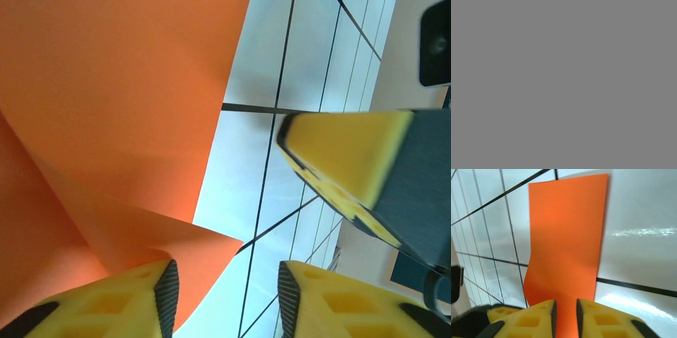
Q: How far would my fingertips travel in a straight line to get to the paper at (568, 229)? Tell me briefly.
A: 3 inches in a straight line.
